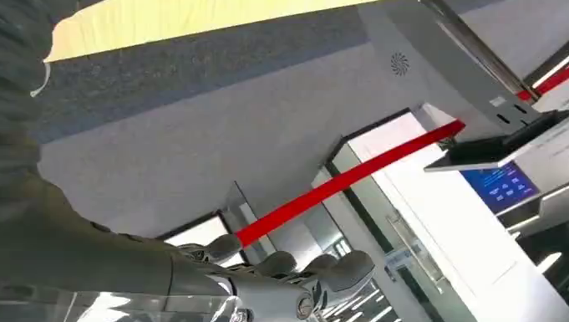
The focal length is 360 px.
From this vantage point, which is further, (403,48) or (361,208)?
(361,208)

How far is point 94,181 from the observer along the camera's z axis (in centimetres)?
183.3

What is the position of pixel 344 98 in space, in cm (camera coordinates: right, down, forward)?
(45.4, -47.2, 274.9)

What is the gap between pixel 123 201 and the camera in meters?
2.143

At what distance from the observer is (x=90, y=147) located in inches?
63.64

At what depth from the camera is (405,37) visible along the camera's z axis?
56.24 inches

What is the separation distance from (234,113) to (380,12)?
0.949 meters

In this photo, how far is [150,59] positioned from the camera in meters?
1.433

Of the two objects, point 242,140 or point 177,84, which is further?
point 242,140

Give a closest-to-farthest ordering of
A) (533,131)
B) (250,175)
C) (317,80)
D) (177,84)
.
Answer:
(533,131), (177,84), (317,80), (250,175)

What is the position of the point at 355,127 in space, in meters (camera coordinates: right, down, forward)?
(0.667, -0.312, 3.413)

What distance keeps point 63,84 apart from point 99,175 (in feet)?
2.101

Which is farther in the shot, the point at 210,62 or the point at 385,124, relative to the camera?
the point at 385,124

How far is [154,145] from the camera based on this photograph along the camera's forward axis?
6.138 ft

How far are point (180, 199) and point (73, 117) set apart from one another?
123.9 centimetres

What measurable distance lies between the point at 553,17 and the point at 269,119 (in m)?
3.891

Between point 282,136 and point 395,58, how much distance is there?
50.58 inches

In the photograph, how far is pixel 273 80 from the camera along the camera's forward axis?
2.025 meters

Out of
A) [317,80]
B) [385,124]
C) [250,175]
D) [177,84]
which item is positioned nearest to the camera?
[177,84]

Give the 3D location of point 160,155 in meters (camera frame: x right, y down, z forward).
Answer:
(-0.675, -0.031, 1.975)

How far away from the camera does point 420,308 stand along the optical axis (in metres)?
3.600

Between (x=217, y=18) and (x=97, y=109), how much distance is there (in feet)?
4.216

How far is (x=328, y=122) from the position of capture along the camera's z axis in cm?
295.2
